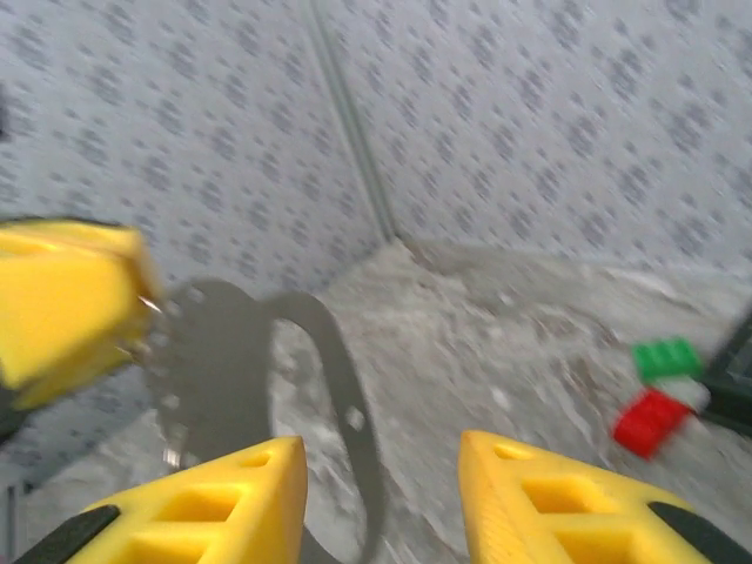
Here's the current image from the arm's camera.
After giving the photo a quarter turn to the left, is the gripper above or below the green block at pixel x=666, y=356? below
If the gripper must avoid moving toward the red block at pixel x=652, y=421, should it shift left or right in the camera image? left
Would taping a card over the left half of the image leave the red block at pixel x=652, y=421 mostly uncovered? yes
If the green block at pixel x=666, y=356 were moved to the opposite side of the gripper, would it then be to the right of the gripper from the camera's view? no
